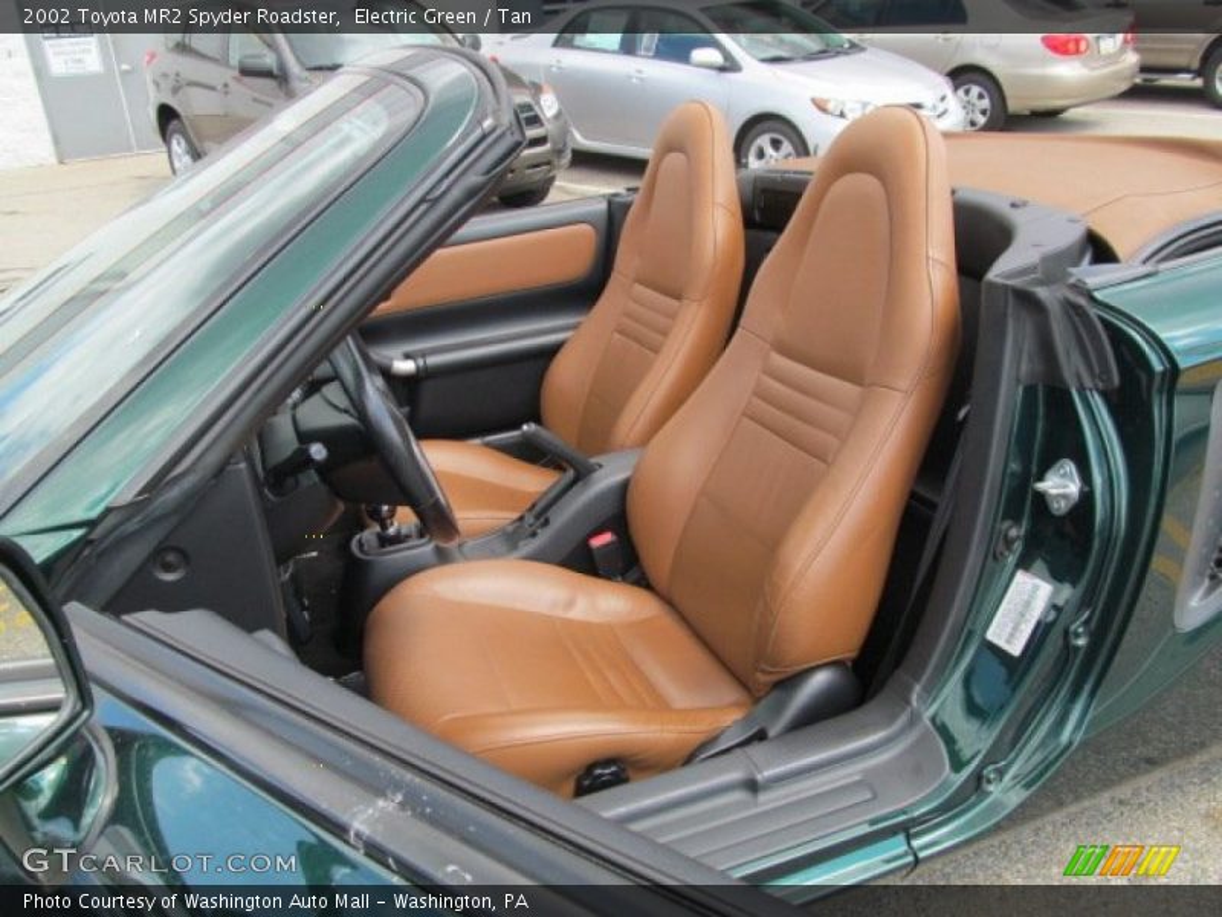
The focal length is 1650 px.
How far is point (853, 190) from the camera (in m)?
2.107
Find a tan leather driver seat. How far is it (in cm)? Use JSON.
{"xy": [718, 503], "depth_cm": 222.0}
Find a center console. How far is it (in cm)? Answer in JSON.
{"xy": [518, 538], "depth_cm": 248.6}
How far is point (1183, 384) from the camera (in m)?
1.827
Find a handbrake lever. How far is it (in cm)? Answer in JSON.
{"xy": [559, 450], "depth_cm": 257.9}
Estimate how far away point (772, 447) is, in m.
2.163
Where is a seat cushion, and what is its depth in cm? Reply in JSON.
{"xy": [546, 671], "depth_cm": 214.0}
